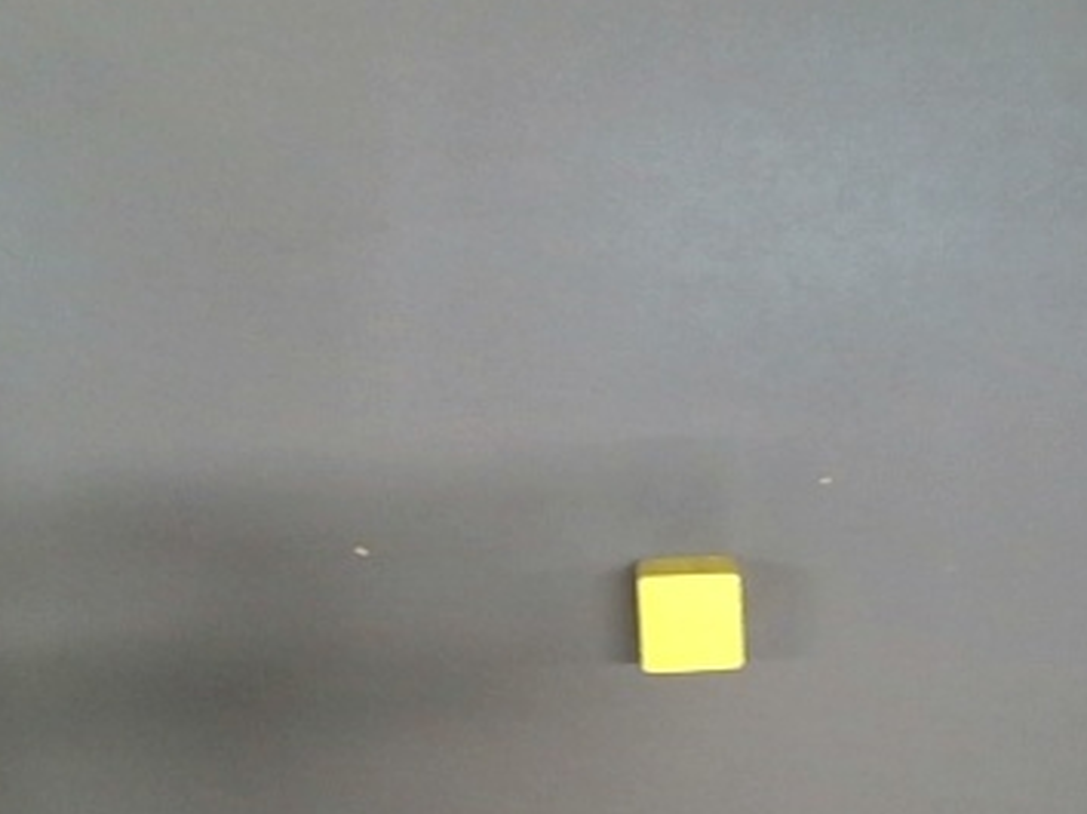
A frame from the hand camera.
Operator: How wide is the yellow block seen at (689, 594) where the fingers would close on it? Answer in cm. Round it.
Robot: roughly 5 centimeters
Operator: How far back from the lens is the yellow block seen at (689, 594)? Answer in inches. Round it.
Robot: roughly 23 inches
